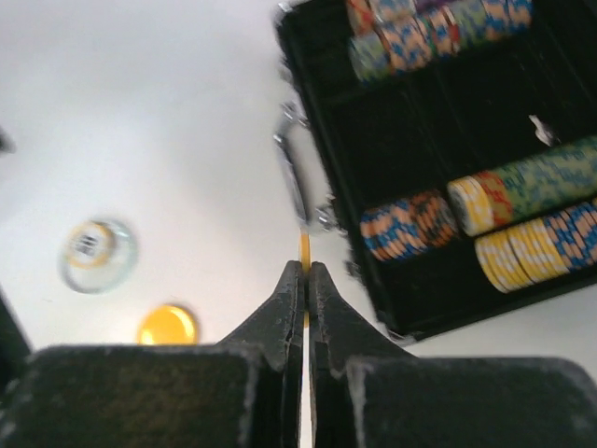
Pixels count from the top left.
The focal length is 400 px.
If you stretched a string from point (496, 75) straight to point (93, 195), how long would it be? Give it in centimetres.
Roughly 36.9 cm
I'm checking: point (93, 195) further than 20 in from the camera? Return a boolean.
False
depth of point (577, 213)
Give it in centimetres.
Roughly 25.4 cm
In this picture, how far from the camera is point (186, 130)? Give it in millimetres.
Roughly 380 mm
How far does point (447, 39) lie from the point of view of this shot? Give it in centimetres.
Roughly 30.8 cm
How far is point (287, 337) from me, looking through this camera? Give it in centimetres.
Roughly 8.1 cm
